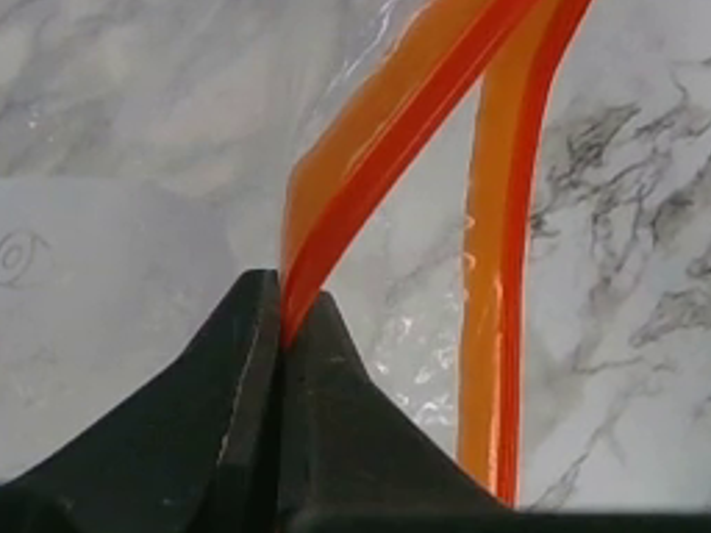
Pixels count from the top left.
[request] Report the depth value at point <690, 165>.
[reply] 465 mm
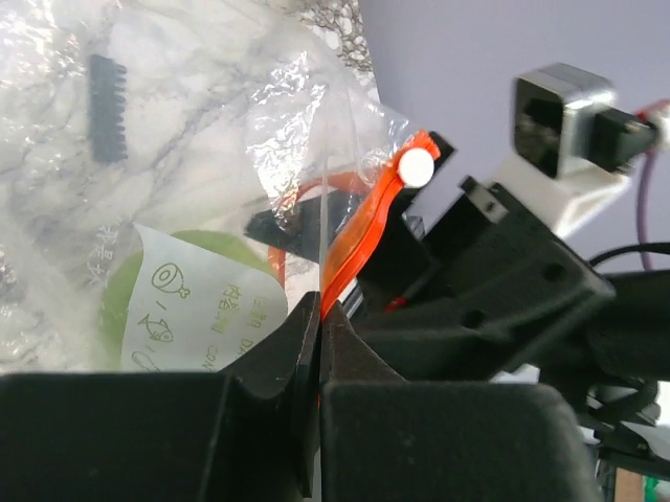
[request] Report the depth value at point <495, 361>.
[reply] 158 mm
